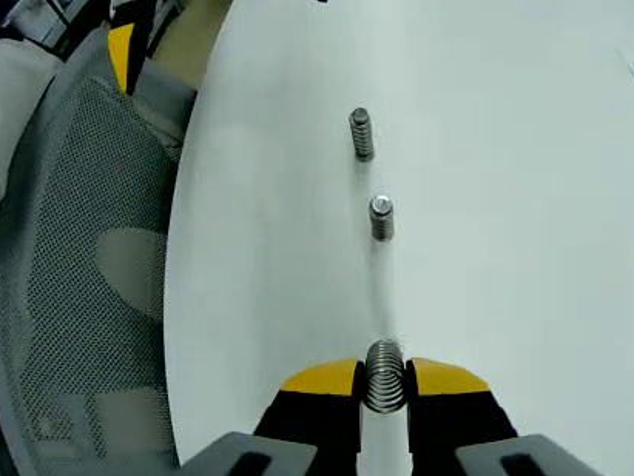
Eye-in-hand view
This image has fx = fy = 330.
How much larger is the depth of pixel [188, 120] than that of pixel [304, 219] (m)?
0.09 m

How much larger is the depth of pixel [289, 76] than that of pixel [557, 117] (m)?
0.08 m

How much larger is the depth of pixel [361, 71] than that of pixel [491, 202] (m)?
0.07 m

From the camera, how far is pixel [593, 90] (m)?
0.24 m

How much is the distance from pixel [557, 117] to pixel [188, 120] (m)?
0.42 m

